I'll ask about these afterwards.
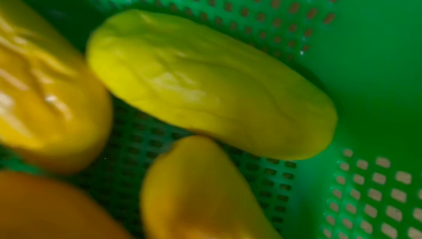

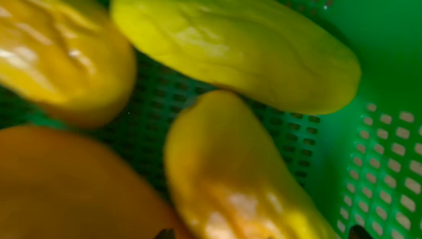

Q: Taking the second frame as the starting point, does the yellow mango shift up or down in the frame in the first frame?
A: down
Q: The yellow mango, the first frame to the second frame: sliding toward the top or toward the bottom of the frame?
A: toward the top
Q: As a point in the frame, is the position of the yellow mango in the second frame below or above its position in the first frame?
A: above
